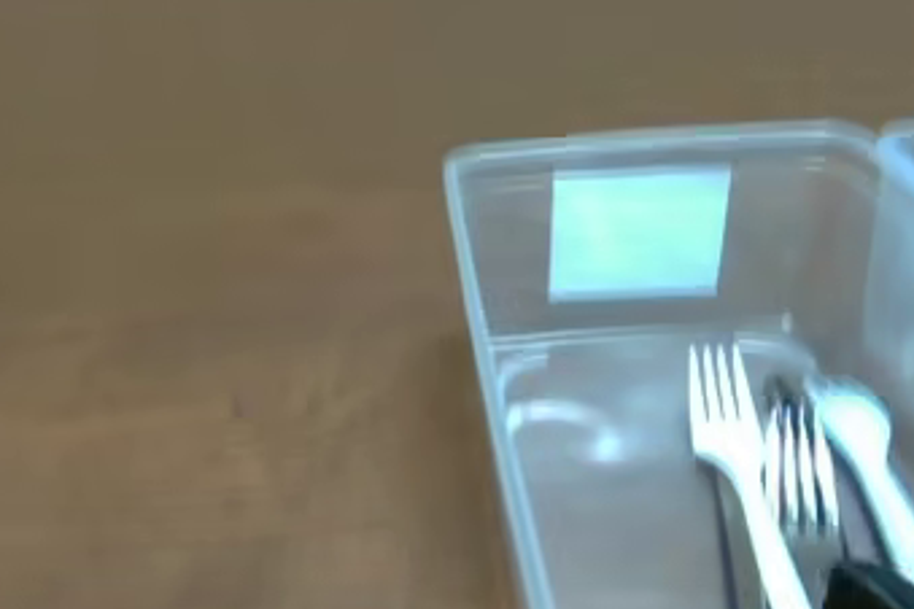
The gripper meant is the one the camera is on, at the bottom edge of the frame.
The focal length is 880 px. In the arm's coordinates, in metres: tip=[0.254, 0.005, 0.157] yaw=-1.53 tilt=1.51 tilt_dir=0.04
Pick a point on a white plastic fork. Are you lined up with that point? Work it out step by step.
White plastic fork: pixel (721, 397)
Where the gripper would land if lowered vertically: below the picture
Gap right in the picture ≈ 0.134 m
Gap up in the picture ≈ 0.238 m
Picture right, in the arm's axes = (cos(yaw), sin(yaw)) = (cos(-1.53), sin(-1.53)) = (0.041, -0.999)
Picture up, in the arm's axes = (-sin(yaw), cos(yaw)) = (0.999, 0.041)
Move = gap right × picture right + gap up × picture up = 0.134 × (0.041, -0.999) + 0.238 × (0.999, 0.041) = (0.243, -0.124) m
Target = tip + move = (0.254, 0.005) + (0.243, -0.124) = (0.497, -0.119) m
Length of the move = √(0.243² + (-0.124)²) = 0.273 m
Lined up (within 0.02 m)? 0.273 ≥ 0.02, so no
